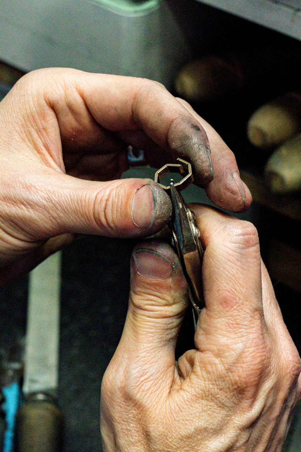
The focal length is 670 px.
Estimate how far from the lens pixel (282, 154) is. Report lengths in cm.
=> 34.9
What's the depth to the metal tool located at (184, 232) (cm)?
=> 26.8
From the camera, how far is pixel (178, 215) (cm)?
=> 26.7
How much distance separates the camera from pixel (98, 5) (cm)?
=> 34.4
What depth does the camera see pixel (19, 18) at (cm)?
=> 38.5
What's the length of the vector from the metal tool located at (184, 232) to pixel (178, 215) (cm)?
=> 0.7
